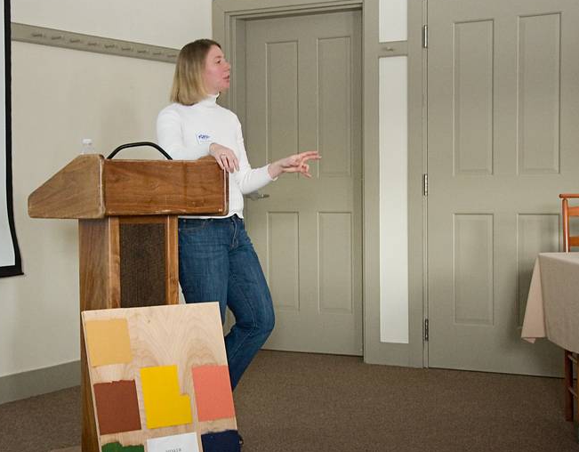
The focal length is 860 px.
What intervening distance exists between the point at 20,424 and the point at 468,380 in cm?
232

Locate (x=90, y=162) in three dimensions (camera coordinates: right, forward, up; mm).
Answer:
(-640, 2765, 204)

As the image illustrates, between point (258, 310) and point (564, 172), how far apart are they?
7.38 ft

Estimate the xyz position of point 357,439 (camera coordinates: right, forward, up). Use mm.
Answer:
(275, 3461, -869)

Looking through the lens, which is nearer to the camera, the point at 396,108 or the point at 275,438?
the point at 275,438

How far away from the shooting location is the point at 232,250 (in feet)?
10.6

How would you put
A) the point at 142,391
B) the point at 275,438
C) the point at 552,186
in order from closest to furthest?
the point at 142,391, the point at 275,438, the point at 552,186

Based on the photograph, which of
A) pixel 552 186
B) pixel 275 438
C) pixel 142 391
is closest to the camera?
pixel 142 391

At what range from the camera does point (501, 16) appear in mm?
4794

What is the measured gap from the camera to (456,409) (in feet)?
13.0

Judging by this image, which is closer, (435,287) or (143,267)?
(143,267)

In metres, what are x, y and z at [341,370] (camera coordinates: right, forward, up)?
(0.30, 4.91, -0.83)

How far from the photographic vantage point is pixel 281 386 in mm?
4491

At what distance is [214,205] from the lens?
9.95 ft

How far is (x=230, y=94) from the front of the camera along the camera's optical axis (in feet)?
18.0

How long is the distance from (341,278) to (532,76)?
1667 millimetres

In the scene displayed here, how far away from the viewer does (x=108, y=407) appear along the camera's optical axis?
2.79 m

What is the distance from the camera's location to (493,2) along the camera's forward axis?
4803 millimetres

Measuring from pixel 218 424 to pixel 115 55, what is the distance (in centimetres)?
258

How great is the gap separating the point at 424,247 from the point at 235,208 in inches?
79.9

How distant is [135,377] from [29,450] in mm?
840

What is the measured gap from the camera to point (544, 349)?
186 inches
